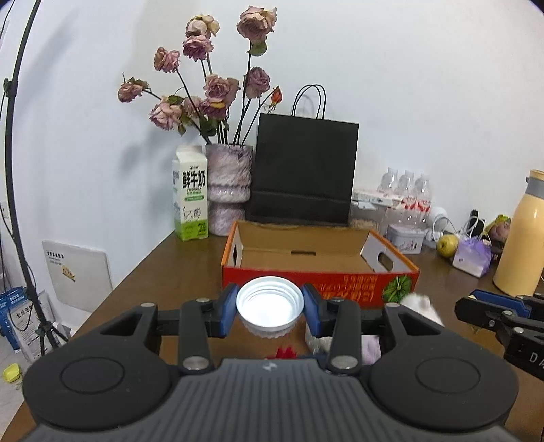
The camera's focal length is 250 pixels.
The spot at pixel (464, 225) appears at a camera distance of 753 mm.
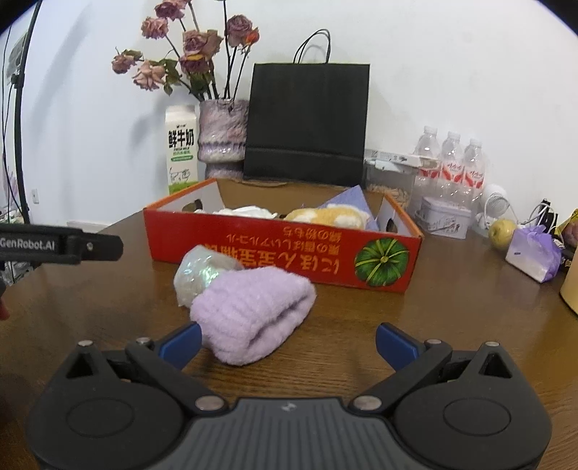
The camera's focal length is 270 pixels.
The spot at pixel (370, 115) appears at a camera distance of 546 mm.
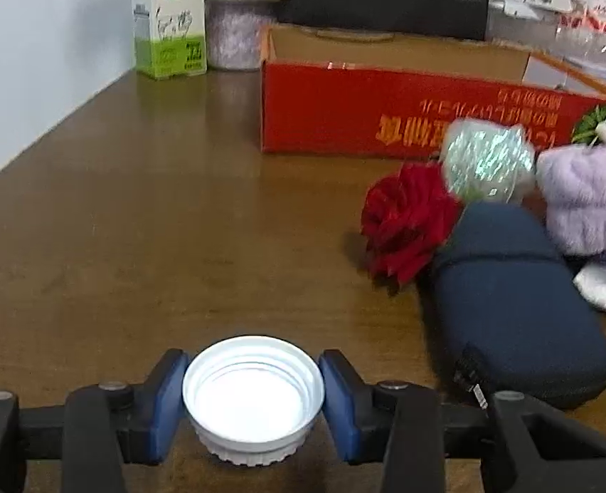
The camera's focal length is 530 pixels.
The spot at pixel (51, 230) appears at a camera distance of 280 mm.
